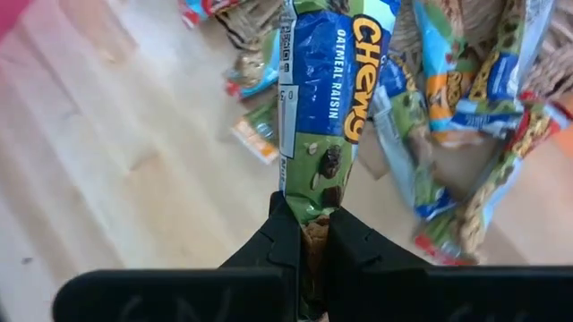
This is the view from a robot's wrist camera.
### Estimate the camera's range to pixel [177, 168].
260 millimeters

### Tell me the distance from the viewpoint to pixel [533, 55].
194 millimeters

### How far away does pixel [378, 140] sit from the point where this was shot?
227 millimeters

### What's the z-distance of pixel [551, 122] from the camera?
175 millimeters

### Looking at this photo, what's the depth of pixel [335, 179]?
83 millimeters

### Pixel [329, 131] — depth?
79 millimeters

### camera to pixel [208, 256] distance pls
248 millimeters

